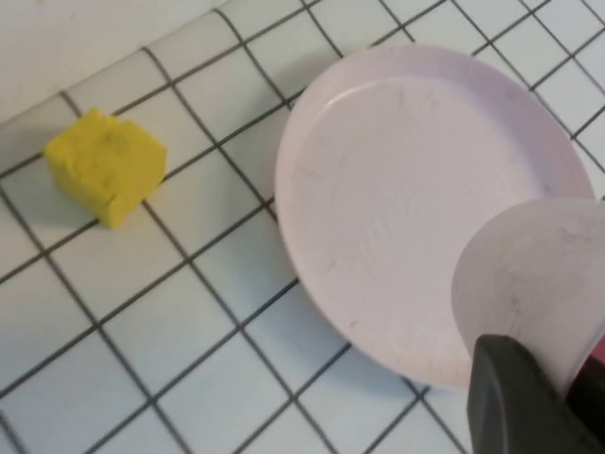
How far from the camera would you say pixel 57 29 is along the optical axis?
0.257m

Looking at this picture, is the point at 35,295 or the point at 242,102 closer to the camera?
the point at 35,295

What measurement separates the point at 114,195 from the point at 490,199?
0.207 m

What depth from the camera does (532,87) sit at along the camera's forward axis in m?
0.381

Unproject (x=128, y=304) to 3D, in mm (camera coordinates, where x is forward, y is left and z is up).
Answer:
(263, 80, -33)

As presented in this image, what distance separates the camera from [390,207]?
313 mm

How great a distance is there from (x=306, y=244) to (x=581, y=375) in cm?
19.9

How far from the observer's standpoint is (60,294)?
0.844ft

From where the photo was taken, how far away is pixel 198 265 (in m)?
0.277

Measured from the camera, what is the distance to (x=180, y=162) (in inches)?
11.59

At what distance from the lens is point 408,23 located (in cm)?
37.2

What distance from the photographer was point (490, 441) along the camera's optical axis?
0.336ft

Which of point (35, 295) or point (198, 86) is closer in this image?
point (35, 295)

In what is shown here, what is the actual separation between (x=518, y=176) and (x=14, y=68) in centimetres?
27.2

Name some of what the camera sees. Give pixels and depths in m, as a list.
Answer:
- yellow foam cube (105, 165): 0.251 m

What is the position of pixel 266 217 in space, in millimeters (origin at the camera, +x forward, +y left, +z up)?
(297, 20, 8)

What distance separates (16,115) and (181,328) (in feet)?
0.429
